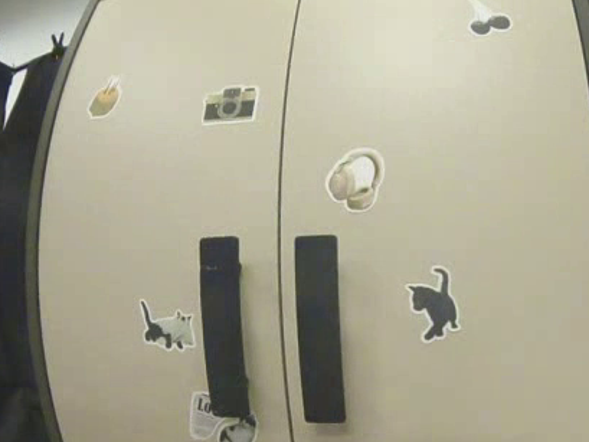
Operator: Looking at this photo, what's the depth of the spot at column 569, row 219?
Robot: Around 31.7cm
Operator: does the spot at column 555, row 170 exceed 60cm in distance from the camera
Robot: No
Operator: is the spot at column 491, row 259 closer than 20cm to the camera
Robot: No
